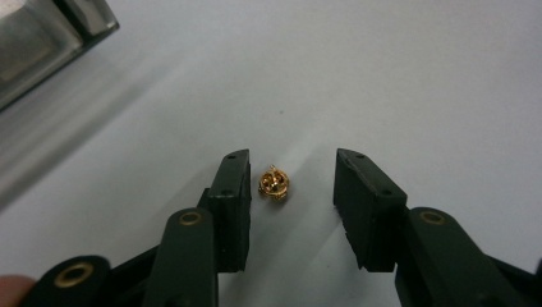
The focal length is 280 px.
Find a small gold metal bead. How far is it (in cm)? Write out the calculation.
Pixel: (274, 184)
Edges: (268, 196), (281, 170)
Size in the image = √((281 - 268)² + (196 - 170)²) = 29 px
Actual size ≈ 1.1 cm
Distance = focal length · actual size / size in the image = 280 · 1.1 / 29 = 10.6 cm
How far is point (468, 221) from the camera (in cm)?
11.1
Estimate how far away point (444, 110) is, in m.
0.130
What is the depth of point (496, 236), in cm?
10.8
